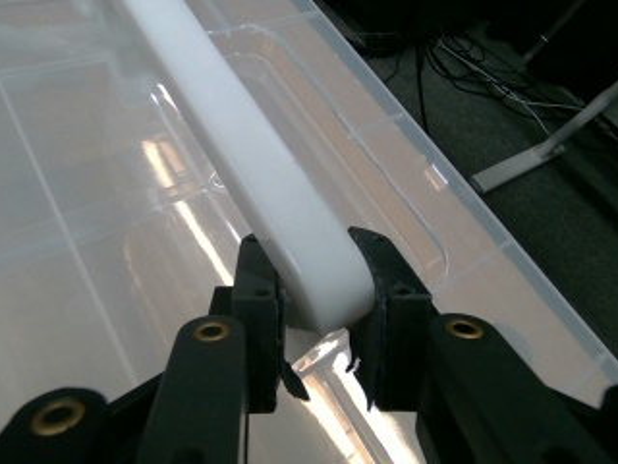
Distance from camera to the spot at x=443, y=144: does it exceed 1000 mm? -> Yep
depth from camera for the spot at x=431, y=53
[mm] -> 1708
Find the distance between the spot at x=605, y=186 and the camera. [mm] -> 1629
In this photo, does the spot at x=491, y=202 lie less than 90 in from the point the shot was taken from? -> Yep
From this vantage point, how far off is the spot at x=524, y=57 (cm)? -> 187.6
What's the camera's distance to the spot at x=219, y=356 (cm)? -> 6.2
